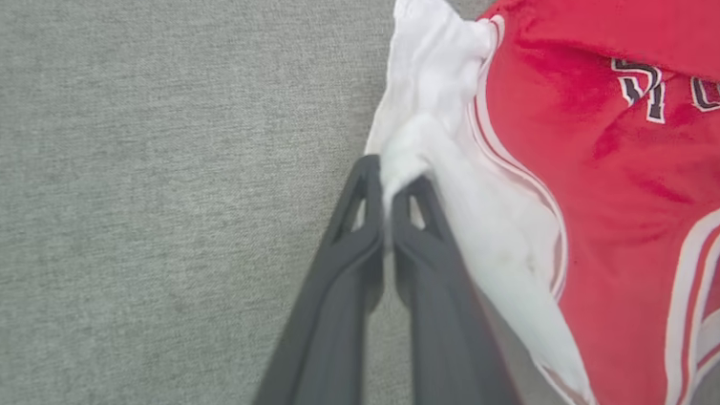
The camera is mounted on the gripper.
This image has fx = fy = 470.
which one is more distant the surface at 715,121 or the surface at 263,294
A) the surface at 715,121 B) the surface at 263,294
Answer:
A
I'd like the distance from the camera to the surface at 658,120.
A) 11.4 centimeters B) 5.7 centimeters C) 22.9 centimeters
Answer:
C
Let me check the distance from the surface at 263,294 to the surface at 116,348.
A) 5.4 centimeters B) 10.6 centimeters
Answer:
A
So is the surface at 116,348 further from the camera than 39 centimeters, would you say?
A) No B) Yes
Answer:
A
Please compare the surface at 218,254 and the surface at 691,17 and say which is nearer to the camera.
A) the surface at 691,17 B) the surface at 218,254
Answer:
B
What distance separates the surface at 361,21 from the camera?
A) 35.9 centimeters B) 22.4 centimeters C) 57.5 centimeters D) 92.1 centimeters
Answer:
B
